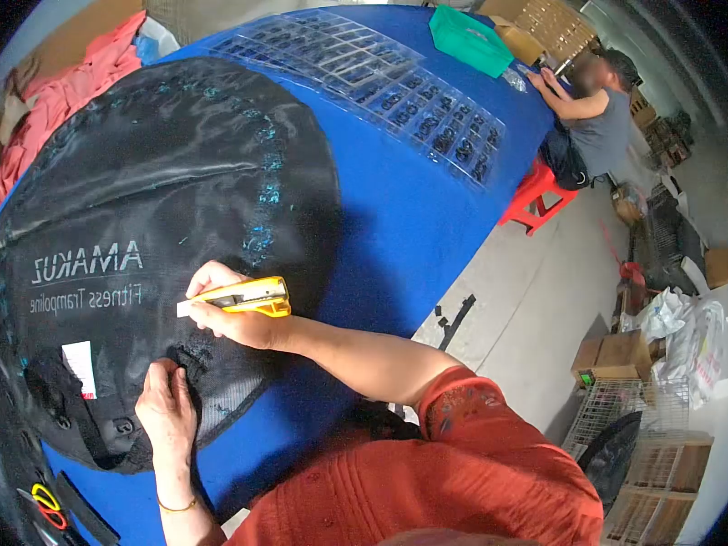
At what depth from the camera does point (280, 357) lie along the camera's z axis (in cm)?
36.0

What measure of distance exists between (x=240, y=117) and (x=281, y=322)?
42.3 cm

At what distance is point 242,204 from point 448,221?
14.78 inches

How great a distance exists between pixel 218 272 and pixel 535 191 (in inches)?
66.19

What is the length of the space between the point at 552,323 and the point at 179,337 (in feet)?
5.693

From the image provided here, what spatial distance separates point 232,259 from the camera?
377 mm

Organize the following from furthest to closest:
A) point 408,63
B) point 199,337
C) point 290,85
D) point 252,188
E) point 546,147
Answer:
point 546,147, point 408,63, point 290,85, point 252,188, point 199,337

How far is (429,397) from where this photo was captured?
311 millimetres

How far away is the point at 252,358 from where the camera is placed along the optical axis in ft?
1.133

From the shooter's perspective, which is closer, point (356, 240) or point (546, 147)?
point (356, 240)

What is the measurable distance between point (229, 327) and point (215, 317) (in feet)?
0.062

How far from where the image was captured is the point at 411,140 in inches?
21.27

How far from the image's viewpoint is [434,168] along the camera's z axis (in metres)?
0.541

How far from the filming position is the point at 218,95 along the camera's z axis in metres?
0.455

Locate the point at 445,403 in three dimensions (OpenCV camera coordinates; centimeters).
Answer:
(9.7, 15.4, 29.4)

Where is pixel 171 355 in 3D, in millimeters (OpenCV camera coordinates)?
(-267, 113, 306)

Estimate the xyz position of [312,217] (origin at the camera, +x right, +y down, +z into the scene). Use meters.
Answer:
(-0.080, -0.086, 0.419)

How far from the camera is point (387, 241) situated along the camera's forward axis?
0.459 metres

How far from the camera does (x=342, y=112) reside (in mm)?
535

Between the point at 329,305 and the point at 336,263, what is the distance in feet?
0.216

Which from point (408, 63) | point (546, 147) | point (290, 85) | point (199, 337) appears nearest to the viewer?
point (199, 337)

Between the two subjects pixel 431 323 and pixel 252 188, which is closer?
pixel 252 188
